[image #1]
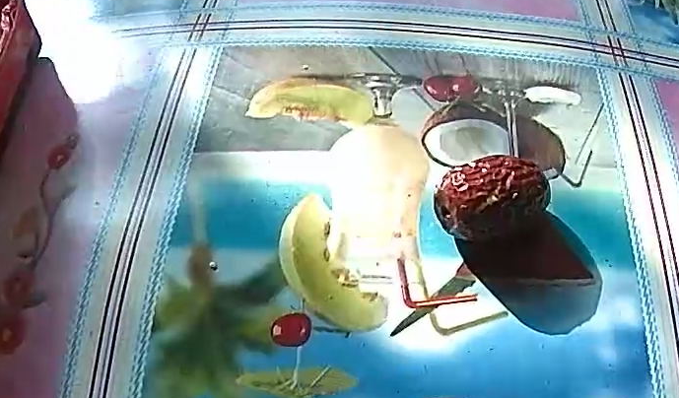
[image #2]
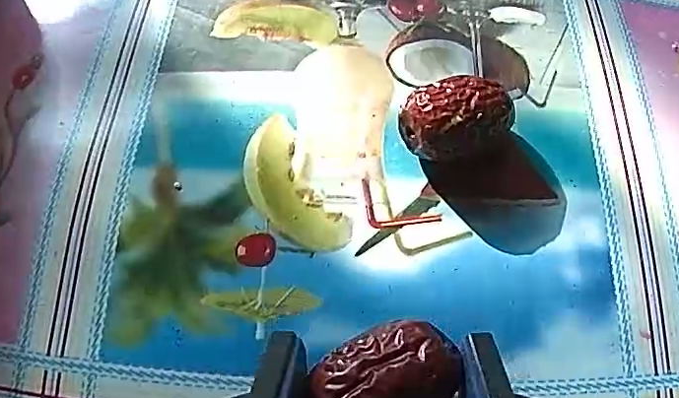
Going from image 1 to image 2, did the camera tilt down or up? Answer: Down.
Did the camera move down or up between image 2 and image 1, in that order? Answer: Up.
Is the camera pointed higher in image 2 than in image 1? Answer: No.
